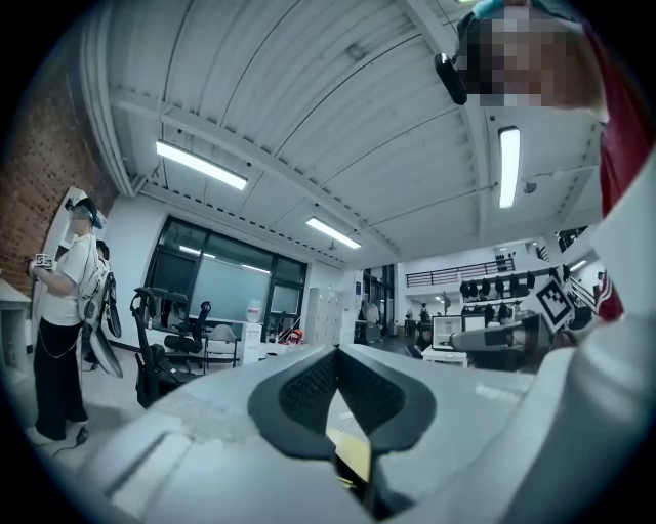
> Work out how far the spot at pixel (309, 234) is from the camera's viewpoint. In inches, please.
Around 133.4 inches
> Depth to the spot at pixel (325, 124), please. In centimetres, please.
Around 118.3 centimetres
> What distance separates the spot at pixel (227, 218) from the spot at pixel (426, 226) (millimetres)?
Around 3919 millimetres
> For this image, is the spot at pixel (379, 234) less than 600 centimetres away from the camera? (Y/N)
Y
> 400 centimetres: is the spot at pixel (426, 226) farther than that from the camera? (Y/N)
N
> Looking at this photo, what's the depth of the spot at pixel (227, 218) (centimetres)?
Around 269.8 centimetres
